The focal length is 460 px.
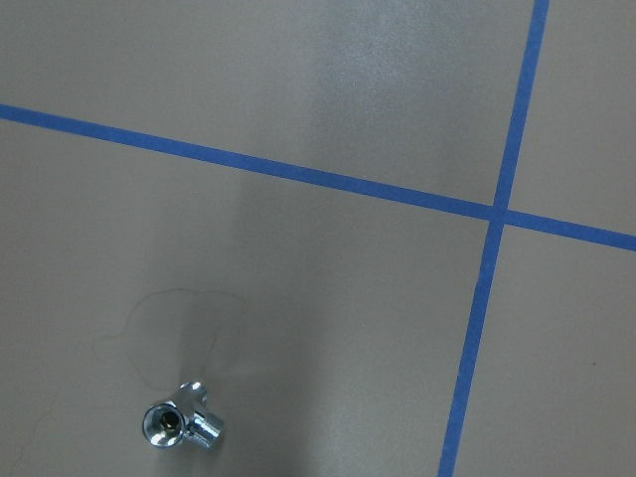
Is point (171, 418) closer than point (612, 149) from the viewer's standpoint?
Yes

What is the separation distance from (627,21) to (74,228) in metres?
0.413

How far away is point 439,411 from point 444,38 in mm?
258

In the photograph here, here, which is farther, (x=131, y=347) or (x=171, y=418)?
(x=131, y=347)

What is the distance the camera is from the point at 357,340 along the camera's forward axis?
1.031ft

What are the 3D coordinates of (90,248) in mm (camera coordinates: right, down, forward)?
(-158, 8, 319)

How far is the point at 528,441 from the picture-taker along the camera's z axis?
0.310m

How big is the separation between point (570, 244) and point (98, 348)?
332 mm

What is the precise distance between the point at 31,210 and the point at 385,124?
25.4 cm

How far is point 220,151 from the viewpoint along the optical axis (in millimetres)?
320

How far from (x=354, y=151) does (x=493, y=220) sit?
10.7 centimetres

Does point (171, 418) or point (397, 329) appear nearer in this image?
point (171, 418)

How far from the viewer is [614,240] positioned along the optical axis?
31.4cm

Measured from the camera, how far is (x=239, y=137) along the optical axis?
320 mm

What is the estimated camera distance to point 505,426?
0.310 metres

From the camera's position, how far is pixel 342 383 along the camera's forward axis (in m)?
0.313

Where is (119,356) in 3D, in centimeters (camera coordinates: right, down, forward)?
(-13.7, 8.2, 31.6)

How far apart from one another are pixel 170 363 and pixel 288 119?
0.187m

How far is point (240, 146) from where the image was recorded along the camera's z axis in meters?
0.320

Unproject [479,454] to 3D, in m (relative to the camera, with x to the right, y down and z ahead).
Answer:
(0.109, 0.147, 0.310)

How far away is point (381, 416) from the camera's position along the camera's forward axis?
31.2 cm
